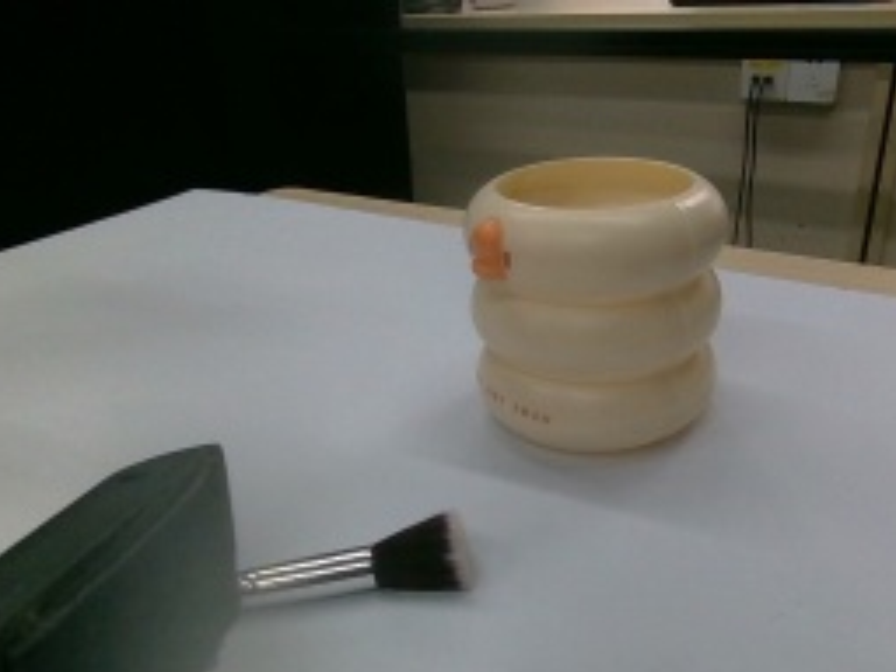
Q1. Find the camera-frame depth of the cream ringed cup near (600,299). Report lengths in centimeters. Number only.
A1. 26.7

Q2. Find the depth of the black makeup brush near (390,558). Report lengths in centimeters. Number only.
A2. 24.1

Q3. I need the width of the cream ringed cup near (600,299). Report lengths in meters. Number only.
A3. 0.094

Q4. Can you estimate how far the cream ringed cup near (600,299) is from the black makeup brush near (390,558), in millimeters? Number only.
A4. 113

